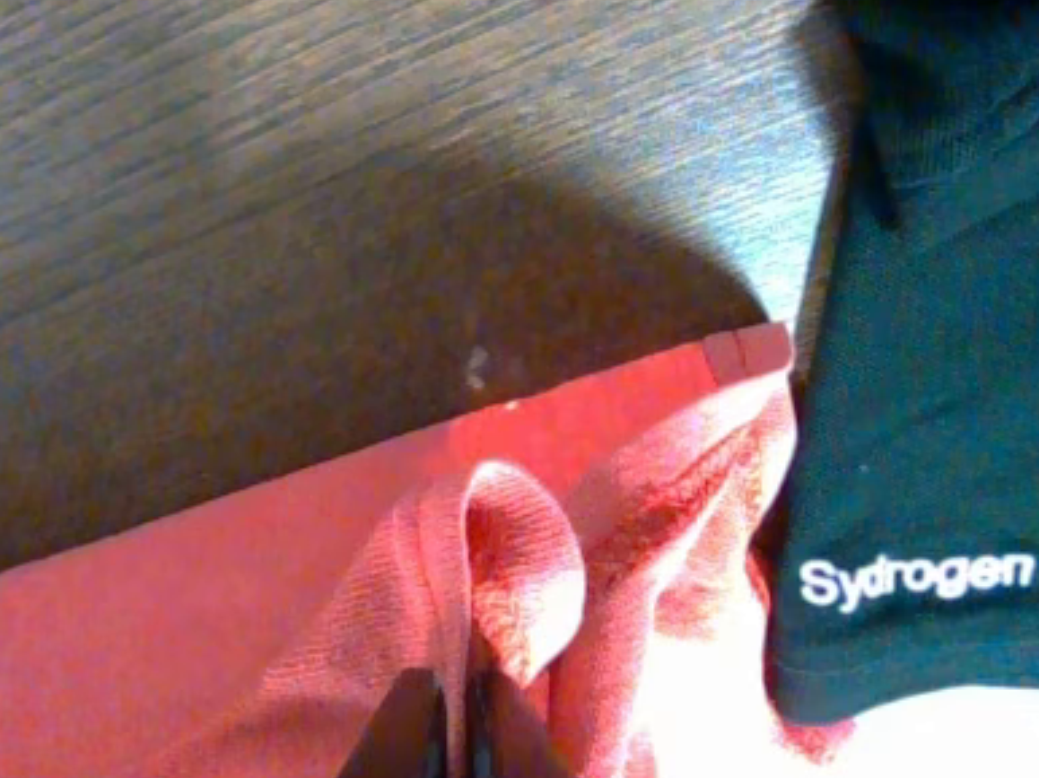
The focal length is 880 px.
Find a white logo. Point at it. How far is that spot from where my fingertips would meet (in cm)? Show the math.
Where the fingertips would meet: at (450, 717), depth ≈ 9.5 cm
White logo: at (959, 574), depth ≈ 18.1 cm
Forward = object depth - fingertip depth = 18.1 - 9.5 = 8.6 cm
Right of the fingertips ≈ 10.6 cm
Down from the fingertips ≈ 0.2 cm
Distance = √(forward² + right² + down²) = √(8.6² + 10.6² + 0.2²) = 13.7 cm
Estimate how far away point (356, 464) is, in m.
0.181
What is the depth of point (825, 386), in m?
0.166
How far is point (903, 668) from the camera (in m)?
0.187
